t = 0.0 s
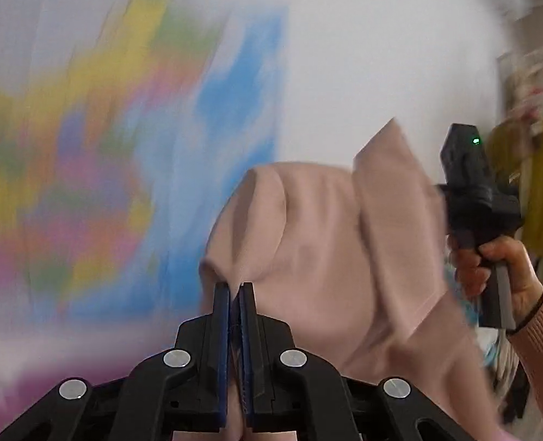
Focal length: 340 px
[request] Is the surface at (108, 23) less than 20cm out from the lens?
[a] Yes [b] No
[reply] [b]
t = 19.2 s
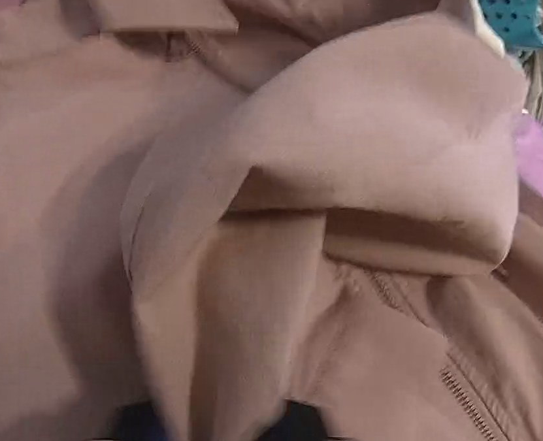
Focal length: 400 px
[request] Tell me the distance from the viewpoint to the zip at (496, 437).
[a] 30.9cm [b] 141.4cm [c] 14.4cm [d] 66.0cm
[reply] [c]
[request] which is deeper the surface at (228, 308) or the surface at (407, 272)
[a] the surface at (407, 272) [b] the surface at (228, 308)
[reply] [a]
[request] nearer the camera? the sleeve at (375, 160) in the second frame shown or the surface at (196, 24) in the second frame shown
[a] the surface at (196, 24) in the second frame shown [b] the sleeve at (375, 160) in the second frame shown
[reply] [b]
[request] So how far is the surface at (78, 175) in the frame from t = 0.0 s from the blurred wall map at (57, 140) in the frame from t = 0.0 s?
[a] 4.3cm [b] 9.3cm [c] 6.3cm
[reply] [c]
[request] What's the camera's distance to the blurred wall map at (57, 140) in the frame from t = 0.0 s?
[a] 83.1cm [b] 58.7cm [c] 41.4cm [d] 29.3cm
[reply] [c]
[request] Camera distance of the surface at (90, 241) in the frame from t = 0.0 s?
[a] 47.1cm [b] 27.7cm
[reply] [a]
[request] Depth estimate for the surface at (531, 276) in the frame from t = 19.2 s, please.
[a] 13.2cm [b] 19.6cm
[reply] [b]
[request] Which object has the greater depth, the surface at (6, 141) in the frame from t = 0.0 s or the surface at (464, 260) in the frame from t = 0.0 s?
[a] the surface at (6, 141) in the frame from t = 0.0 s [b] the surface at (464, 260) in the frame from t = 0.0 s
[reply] [a]
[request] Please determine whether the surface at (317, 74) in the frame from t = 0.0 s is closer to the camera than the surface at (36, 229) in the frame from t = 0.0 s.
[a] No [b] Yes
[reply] [a]
